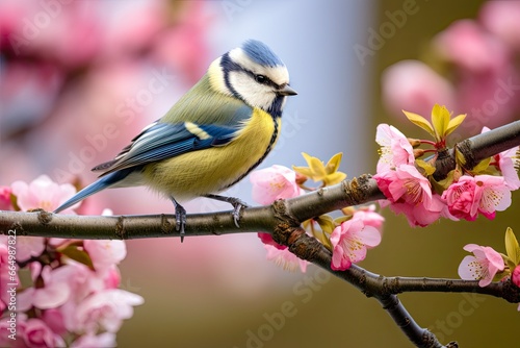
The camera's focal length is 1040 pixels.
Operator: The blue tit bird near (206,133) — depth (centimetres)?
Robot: 40.2
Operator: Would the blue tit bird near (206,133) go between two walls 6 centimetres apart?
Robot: Yes
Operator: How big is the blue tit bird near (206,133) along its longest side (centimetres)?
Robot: 10.5
